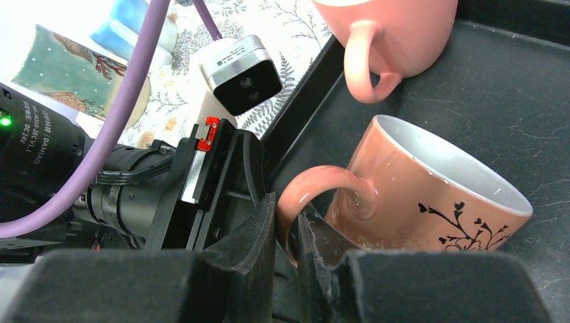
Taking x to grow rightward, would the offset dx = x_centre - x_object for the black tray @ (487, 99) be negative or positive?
negative
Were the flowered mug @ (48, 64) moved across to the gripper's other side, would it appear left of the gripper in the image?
no
